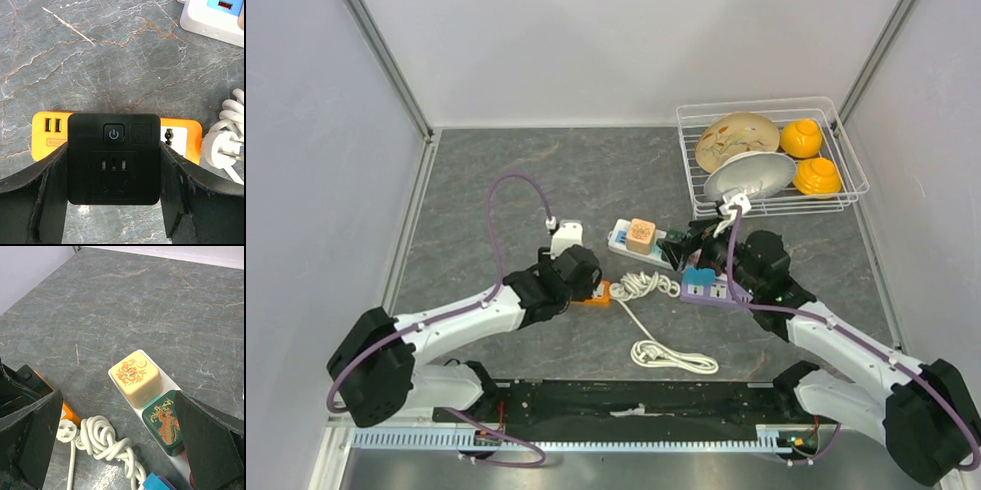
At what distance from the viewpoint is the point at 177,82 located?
8.39 inches

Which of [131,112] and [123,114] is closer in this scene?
[123,114]

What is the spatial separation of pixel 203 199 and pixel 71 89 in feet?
0.571

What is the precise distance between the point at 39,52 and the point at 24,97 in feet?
0.164

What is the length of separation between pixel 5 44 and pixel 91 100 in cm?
10.9

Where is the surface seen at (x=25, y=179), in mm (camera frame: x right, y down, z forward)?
(-40, 24, 82)

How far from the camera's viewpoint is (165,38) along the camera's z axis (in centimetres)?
21.0

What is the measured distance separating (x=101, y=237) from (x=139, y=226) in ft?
0.146

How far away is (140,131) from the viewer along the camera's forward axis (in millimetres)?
126

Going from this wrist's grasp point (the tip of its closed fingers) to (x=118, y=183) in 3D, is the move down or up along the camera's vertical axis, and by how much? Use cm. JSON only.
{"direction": "down", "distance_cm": 1.9}

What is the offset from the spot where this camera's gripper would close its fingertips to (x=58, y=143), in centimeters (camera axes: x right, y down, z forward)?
(-5.4, 0.1, 3.3)

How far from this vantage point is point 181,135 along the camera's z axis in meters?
0.184

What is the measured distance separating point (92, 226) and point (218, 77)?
0.702 feet

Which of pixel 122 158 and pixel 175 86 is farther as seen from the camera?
pixel 175 86

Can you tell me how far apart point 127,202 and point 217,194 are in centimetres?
7.5

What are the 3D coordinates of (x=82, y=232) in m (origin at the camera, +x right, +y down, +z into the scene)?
(-0.044, 0.124, 0.221)

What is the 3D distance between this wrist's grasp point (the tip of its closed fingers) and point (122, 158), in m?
0.025

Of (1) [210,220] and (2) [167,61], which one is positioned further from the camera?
(2) [167,61]

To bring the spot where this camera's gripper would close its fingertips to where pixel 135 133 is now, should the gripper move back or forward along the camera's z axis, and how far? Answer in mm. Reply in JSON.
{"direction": "back", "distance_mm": 23}

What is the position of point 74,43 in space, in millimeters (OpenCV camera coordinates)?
(-50, -82, 208)

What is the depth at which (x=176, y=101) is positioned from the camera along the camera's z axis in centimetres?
21.4

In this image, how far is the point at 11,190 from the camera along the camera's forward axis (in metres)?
0.066

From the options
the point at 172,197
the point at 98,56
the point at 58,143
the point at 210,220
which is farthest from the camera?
the point at 98,56

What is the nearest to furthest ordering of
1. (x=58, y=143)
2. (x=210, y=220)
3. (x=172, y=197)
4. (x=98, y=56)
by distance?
1. (x=210, y=220)
2. (x=172, y=197)
3. (x=58, y=143)
4. (x=98, y=56)

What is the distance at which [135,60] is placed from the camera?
0.691 feet

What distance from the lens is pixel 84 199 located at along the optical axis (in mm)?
125

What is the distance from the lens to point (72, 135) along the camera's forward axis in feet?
0.411
